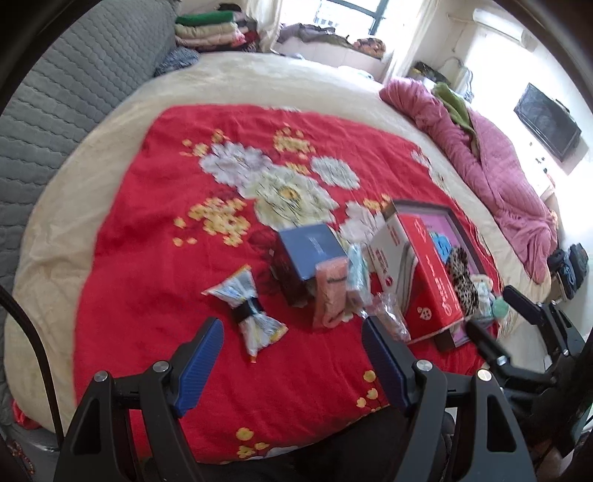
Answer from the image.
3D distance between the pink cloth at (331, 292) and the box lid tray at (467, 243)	42.5cm
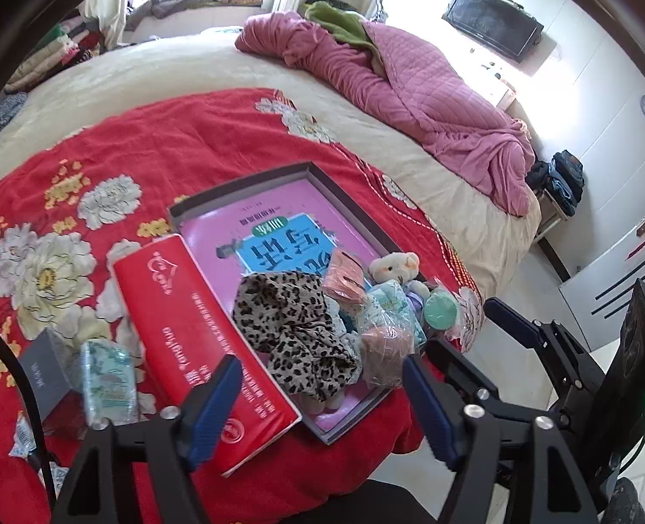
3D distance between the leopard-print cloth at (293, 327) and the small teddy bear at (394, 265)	15.7cm
